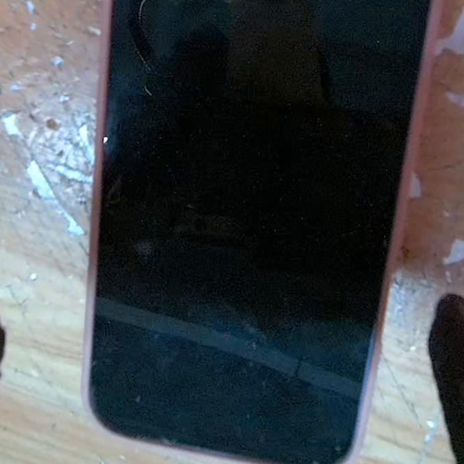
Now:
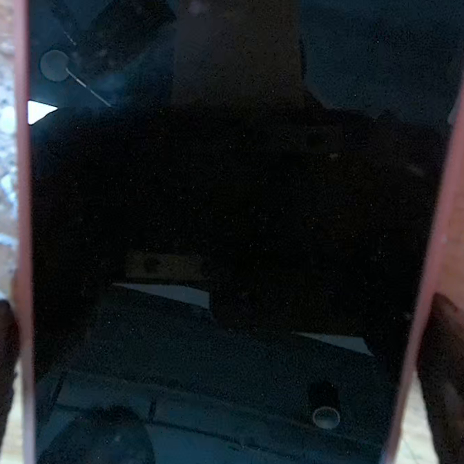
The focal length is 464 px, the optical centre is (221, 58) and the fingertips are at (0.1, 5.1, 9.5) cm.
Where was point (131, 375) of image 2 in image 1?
[173, 296]
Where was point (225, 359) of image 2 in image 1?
[242, 279]
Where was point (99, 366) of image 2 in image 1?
[148, 294]
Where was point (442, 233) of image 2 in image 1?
[410, 195]
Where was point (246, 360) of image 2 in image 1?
[258, 280]
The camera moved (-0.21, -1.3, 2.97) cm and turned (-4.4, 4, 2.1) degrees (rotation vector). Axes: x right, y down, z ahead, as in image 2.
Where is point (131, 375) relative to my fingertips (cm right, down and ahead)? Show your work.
Match in image 1: (173, 296)
Lens distortion: small
Corrected for the turn = (173, 296) rotated by (4.4, -4, -2.1) degrees = (150, 257)
Disparity in y = 257 - 375 = -118 px
Pixels from centre = 257 - 58 = 199 px
Depth = (focal length * move down - pixels from centre * move ahead) / disparity = (464 * (-1.3) - 199 * 2.97) / (-118) = (-603.2 - 591.03) / (-118) = -1194.23 / (-118) = 10.1 cm
Right of the camera: about -1.9 cm
Down from the camera: about 6.4 cm
From the fingertips = (right, down, depth) - fingertips = (-1.9, 6.4, 10.1) - (0.1, 5.1, 9.5) = (-2.0, 1.3, 0.6) cm
Would the fingertips close on that exact spot? maybe
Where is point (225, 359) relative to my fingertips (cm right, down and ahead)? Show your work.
Match in image 1: (242, 279)
Lens distortion: small
Corrected for the turn = (242, 279) rotated by (4.4, -4, -2.1) degrees = (217, 236)
Disparity in y = 236 - 359 = -123 px
Pixels from centre = 236 - 58 = 178 px
Depth = (focal length * move down - pixels from centre * move ahead) / disparity = (464 * (-1.3) - 178 * 2.97) / (-123) = (-603.2 - 528.66) / (-123) = -1131.86 / (-123) = 9.2 cm
Right of the camera: about 0.1 cm
Down from the camera: about 5.6 cm
From the fingertips = (right, down, depth) - fingertips = (0.1, 5.6, 9.2) - (0.1, 5.1, 9.5) = (0.0, 0.5, -0.3) cm
Would the fingertips close on that exact spot? yes
